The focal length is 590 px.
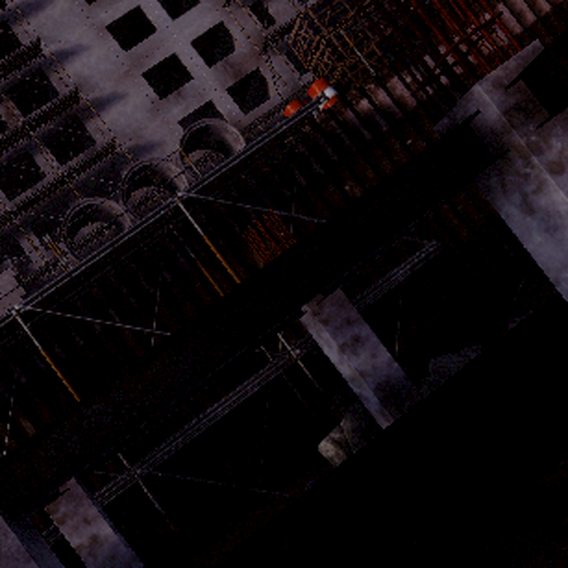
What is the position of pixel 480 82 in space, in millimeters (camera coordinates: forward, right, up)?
(4909, 1315, 1354)

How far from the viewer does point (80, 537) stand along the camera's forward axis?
301 inches

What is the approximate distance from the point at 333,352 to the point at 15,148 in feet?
114

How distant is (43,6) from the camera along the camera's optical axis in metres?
41.0

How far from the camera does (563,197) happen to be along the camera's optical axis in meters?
4.84

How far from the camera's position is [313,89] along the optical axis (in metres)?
16.8

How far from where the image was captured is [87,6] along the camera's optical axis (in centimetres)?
4180

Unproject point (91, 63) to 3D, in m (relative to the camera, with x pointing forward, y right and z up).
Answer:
(40.77, -13.00, 14.13)

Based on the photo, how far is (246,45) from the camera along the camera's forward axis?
43924mm

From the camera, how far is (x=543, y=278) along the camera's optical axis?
1532 cm

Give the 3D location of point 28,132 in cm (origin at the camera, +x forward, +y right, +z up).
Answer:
(3785, -1642, 948)

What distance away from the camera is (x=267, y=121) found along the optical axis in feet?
134

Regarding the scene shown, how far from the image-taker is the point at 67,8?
136 feet
